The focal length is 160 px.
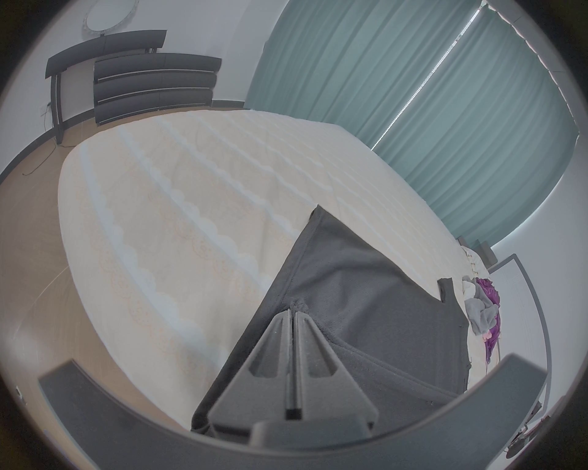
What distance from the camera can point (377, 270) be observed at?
225 mm

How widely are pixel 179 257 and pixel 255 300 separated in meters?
0.08

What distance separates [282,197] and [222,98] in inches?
85.96

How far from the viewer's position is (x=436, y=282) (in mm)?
323

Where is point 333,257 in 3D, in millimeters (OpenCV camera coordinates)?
(51, 29, 200)

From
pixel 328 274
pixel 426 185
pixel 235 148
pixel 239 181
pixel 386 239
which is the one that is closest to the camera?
pixel 328 274

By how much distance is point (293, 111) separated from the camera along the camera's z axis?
1.48 meters

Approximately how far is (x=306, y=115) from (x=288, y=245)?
1.80 metres

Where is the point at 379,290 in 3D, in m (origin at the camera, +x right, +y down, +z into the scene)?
(0.125, 0.080, 0.208)

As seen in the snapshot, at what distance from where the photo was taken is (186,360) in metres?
0.09

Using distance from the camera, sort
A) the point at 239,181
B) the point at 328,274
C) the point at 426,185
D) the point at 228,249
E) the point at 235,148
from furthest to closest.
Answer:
the point at 426,185 → the point at 235,148 → the point at 239,181 → the point at 328,274 → the point at 228,249

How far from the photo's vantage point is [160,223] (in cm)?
13.1

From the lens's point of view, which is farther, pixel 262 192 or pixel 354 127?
pixel 354 127

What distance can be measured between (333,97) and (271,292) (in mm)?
1785

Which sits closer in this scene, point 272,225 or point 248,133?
point 272,225

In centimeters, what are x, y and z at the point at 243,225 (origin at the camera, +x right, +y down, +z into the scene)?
(-5.7, -1.1, 17.5)

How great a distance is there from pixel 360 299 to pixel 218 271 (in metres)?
0.17

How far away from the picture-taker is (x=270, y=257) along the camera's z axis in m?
0.17

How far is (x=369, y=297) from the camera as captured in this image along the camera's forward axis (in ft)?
0.62

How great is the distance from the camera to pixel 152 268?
0.354 ft

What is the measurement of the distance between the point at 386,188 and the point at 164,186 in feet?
2.18

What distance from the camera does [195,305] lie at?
11.0 centimetres

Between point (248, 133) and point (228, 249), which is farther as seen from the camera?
point (248, 133)
